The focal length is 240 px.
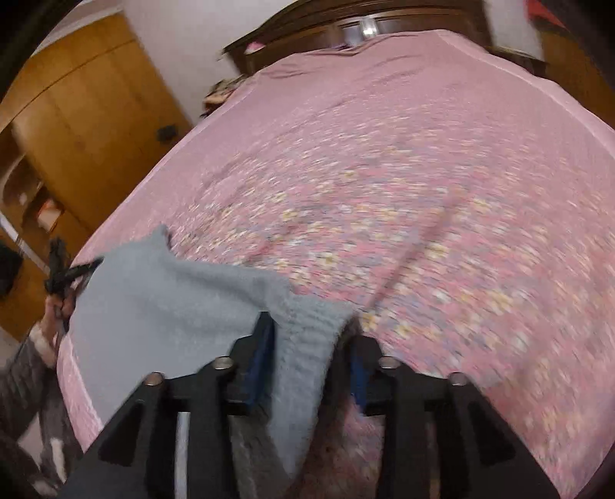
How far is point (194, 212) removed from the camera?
12.67 inches

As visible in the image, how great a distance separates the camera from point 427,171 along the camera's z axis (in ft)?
0.591

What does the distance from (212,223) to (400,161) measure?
0.221m

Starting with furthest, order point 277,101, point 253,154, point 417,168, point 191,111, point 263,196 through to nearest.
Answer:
point 191,111
point 277,101
point 253,154
point 263,196
point 417,168

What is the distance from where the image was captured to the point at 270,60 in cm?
144.7

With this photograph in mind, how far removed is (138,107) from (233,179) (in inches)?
115.46

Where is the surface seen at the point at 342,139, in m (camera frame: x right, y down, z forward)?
(0.045, -0.156, 0.277)

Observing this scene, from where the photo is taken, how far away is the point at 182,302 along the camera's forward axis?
167 millimetres

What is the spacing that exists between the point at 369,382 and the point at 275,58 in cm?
220.2

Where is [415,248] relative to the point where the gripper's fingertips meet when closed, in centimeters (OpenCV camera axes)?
(6.7, -4.4, 1.1)

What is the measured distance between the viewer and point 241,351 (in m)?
0.083

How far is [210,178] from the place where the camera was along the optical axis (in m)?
0.383

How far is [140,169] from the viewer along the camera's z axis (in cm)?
208.9

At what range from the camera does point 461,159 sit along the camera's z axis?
0.172m

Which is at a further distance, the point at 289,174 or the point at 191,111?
the point at 191,111

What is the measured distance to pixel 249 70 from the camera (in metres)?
1.548

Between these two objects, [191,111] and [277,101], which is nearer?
[277,101]

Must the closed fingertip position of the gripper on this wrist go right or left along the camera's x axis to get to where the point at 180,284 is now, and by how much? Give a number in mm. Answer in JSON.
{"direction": "left", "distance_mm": 104}

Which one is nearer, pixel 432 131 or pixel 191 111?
pixel 432 131

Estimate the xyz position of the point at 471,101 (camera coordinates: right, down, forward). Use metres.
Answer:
(0.243, -0.237, 0.231)

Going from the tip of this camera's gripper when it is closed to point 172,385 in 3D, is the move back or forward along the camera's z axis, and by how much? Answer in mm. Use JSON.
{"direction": "back", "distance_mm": 66}

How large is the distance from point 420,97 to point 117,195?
2784mm

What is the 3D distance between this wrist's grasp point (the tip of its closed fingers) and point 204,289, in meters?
0.086

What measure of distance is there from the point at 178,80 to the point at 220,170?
8.429ft

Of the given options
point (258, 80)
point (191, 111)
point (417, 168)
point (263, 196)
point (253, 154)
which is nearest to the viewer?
point (417, 168)

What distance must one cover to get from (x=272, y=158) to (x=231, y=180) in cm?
7.0

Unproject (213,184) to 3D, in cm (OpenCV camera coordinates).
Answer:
(-15.2, -12.3, 35.4)
